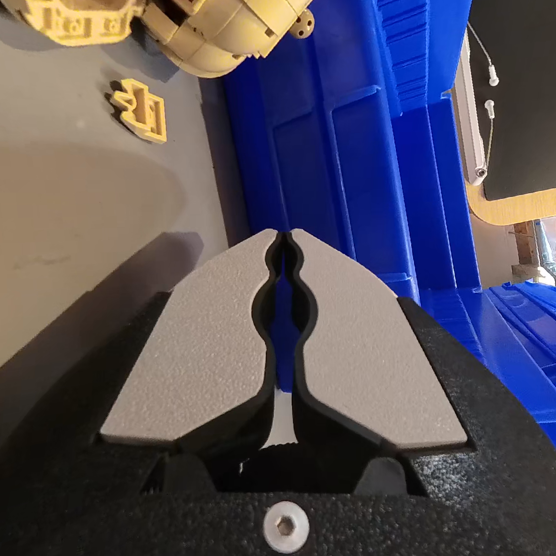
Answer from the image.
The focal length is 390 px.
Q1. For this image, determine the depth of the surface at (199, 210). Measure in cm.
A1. 15.8

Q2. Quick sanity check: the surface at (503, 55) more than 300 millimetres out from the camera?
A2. yes

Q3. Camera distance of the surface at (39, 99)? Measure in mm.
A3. 96

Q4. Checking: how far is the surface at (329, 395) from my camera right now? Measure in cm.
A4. 7.3

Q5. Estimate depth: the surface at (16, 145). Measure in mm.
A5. 89

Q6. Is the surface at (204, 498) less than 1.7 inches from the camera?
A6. no

